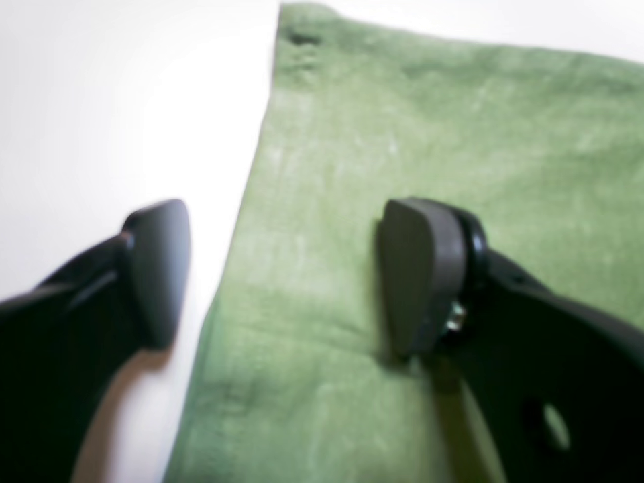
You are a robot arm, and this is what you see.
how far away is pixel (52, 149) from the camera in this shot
That's 5.1 inches.

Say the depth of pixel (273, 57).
I'd say 5.4 inches.

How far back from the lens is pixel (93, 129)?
5.1 inches, roughly.

